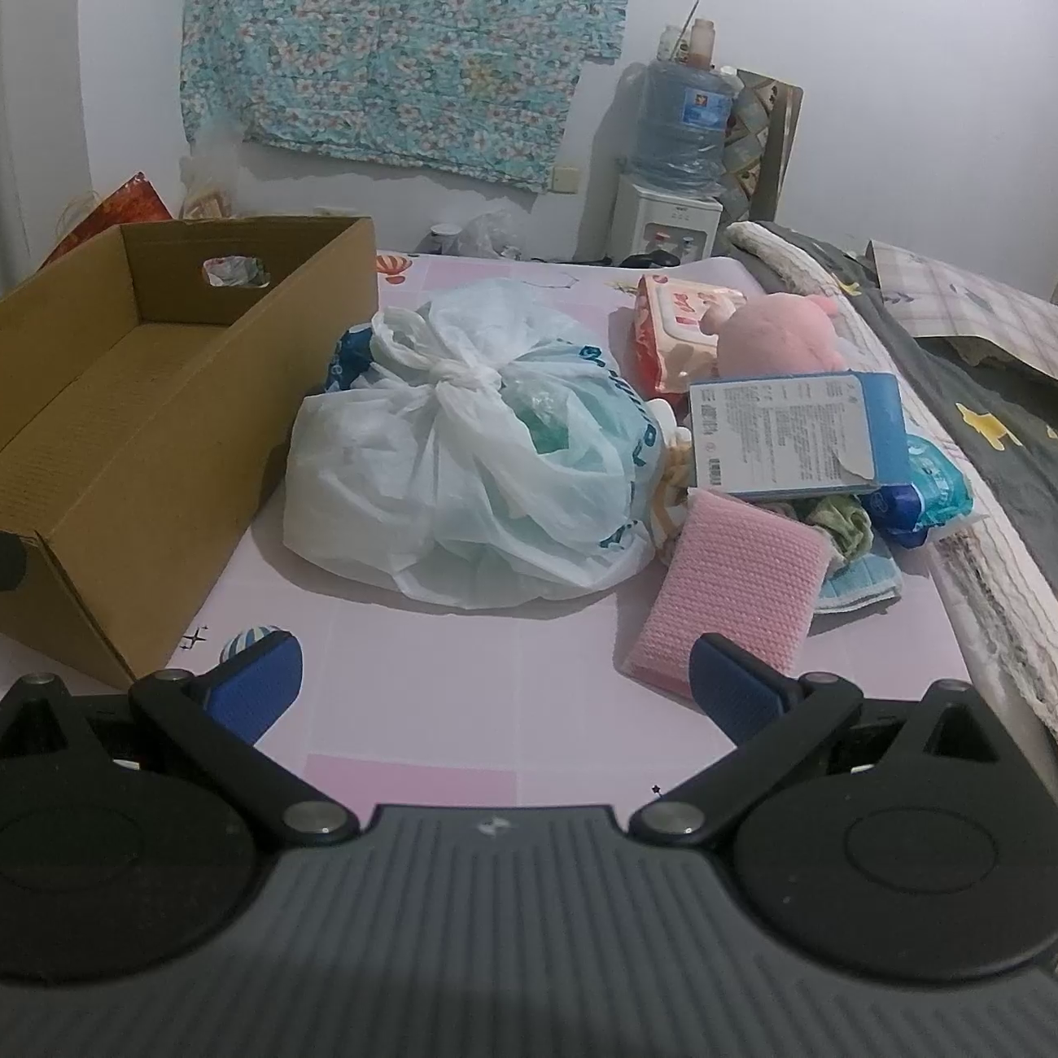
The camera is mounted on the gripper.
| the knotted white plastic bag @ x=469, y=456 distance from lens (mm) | 284 |
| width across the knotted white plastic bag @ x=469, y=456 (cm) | 21.2 |
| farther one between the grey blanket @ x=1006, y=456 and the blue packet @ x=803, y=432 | grey blanket |
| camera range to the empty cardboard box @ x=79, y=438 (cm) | 42.1 |
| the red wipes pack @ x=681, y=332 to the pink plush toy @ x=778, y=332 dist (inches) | 4.6 |
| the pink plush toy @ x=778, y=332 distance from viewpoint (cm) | 36.6 |
